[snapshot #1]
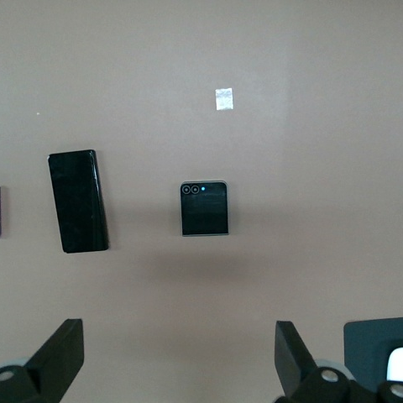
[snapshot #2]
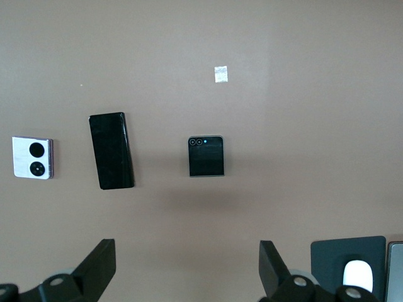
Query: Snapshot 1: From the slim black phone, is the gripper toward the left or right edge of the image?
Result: right
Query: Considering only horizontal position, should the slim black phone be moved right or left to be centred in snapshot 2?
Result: right
